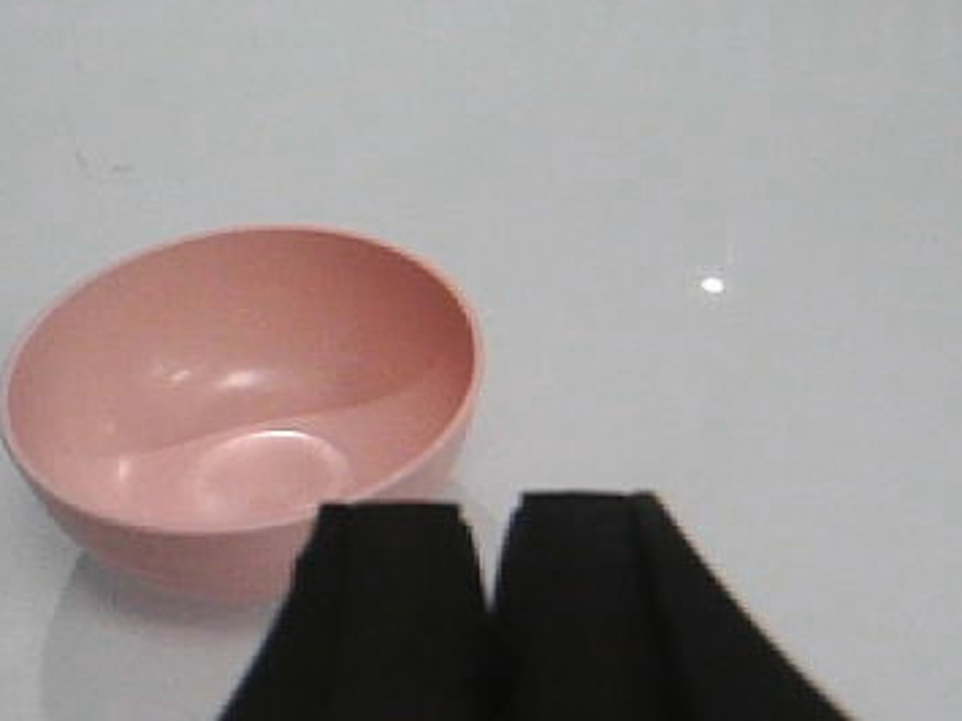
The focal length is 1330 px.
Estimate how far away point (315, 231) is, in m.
0.42
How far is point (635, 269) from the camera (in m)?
0.51
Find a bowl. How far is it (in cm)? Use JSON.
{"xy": [234, 380], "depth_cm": 42.5}
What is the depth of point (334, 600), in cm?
10.1
